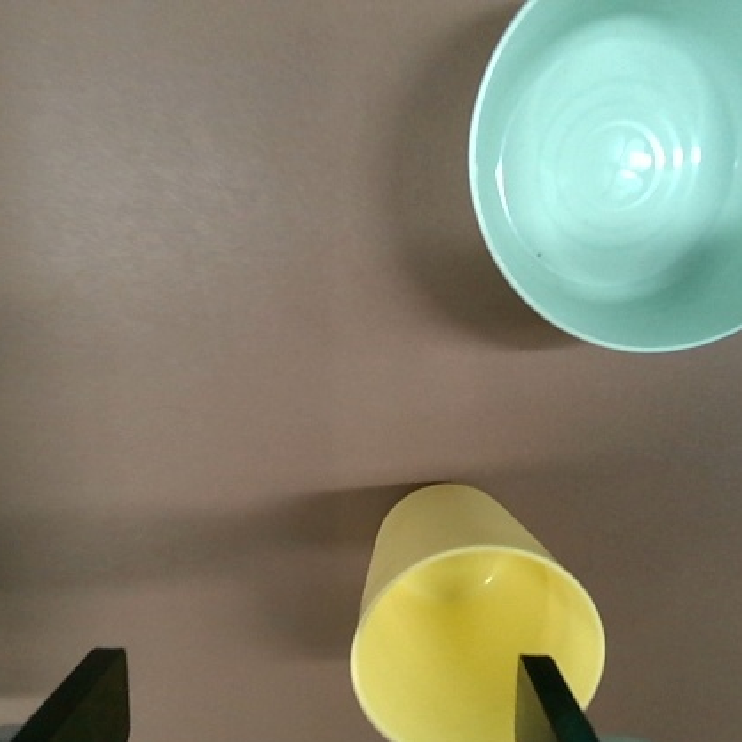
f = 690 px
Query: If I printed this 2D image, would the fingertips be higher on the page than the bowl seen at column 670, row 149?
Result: No.
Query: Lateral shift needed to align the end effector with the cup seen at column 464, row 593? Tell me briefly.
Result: Just about 51 mm right.
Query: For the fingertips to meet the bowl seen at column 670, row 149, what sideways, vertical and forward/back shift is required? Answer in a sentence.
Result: It's 118 mm right, 155 mm up and 92 mm forward.
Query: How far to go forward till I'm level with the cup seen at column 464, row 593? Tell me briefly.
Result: 122 mm from the fingertips.
